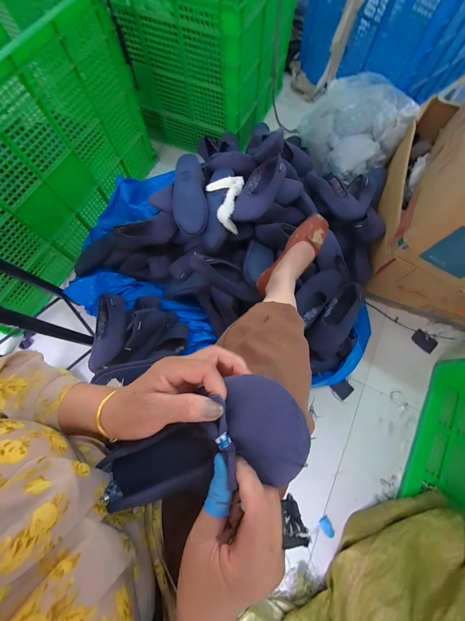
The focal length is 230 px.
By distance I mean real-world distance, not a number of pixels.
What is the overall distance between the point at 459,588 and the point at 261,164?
3.943ft

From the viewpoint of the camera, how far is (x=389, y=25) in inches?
41.49

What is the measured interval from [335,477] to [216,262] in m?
0.784

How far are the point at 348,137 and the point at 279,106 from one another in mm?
679

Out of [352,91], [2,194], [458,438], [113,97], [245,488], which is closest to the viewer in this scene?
[245,488]

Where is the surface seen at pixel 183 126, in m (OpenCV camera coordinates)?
(-0.230, -0.856, 1.075)

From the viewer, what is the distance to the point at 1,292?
77.5 centimetres

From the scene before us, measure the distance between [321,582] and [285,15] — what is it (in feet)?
6.456

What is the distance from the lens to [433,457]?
29.17 inches

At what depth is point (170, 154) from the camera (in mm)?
1177

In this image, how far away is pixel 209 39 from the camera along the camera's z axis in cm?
73.1

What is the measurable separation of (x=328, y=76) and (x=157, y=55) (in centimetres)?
86.3

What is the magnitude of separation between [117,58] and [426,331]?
1454 mm

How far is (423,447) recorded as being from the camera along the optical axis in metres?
0.756

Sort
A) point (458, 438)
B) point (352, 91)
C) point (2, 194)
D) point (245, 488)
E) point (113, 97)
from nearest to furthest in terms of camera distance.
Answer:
1. point (245, 488)
2. point (2, 194)
3. point (458, 438)
4. point (113, 97)
5. point (352, 91)

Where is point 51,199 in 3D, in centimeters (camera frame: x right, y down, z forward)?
(-62.2, -38.0, 79.3)

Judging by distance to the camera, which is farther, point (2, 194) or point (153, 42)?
point (153, 42)

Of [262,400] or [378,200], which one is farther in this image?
[378,200]

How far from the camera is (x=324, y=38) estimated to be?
3.956 ft

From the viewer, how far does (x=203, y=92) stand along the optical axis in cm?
90.6

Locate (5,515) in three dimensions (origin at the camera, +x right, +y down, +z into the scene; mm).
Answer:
(-155, 140, 158)

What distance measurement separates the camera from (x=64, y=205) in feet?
2.743

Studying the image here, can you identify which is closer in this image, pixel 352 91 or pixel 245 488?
pixel 245 488
